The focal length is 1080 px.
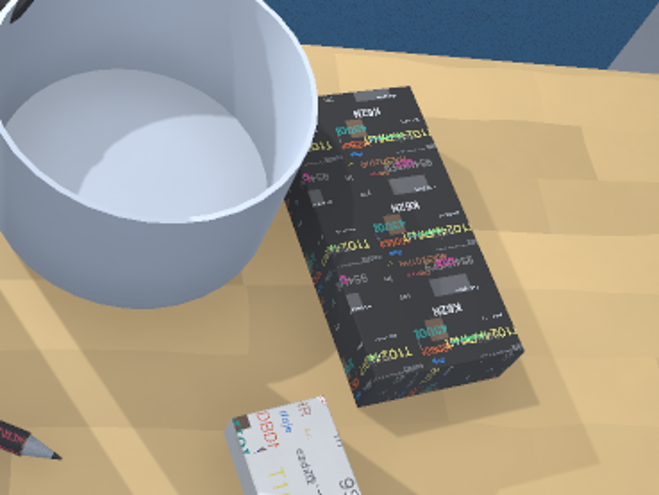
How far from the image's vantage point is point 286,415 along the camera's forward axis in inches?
21.58

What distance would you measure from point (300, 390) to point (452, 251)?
0.384 feet

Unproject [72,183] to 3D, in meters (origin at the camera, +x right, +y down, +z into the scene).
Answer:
(-0.146, -0.036, 0.603)

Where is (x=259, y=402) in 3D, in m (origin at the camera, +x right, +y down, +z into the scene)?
(-0.037, 0.083, 0.573)

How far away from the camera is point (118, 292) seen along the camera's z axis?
56.2 cm

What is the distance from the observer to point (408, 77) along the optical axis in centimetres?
72.0

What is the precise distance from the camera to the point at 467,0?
1206mm

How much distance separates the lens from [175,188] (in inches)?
24.44

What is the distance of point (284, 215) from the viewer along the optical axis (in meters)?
0.637

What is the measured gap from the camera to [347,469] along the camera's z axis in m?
0.543

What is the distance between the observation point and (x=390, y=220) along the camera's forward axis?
24.04 inches

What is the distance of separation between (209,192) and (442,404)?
0.180 metres

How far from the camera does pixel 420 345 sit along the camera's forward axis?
0.575 metres

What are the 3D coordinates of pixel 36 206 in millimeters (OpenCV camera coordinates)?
(-143, -20, 517)
